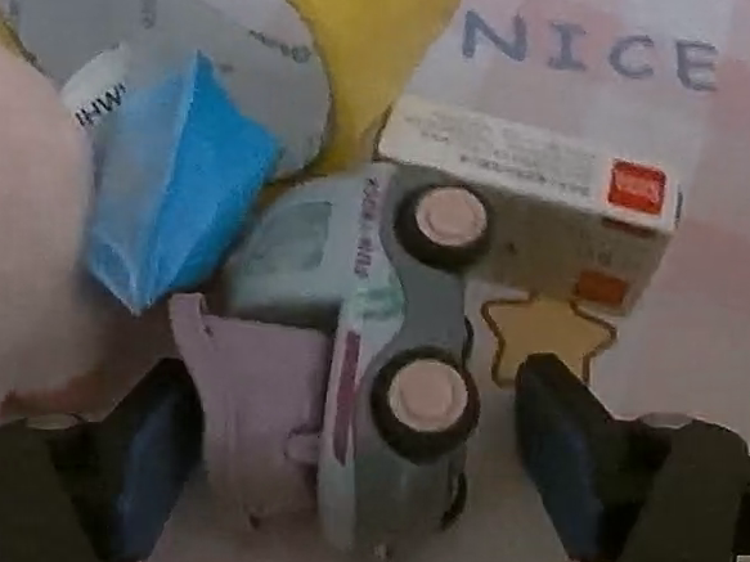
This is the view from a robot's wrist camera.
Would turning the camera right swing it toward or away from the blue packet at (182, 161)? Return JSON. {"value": "away from"}
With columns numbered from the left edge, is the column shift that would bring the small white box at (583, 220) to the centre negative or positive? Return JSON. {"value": "negative"}
